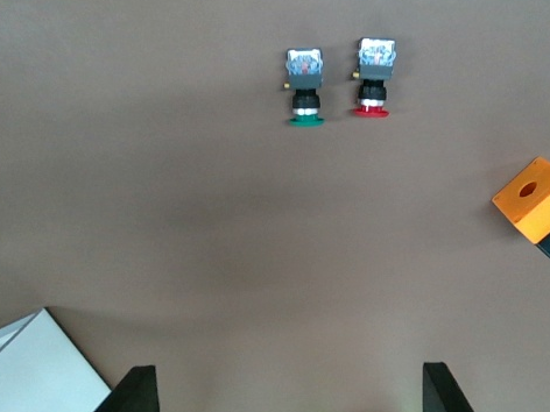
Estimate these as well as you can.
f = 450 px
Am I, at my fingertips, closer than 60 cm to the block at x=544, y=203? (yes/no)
yes
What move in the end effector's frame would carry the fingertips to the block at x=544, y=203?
right by 23.7 cm, up by 3.1 cm and forward by 28.8 cm
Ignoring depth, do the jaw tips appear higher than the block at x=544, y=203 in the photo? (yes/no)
no
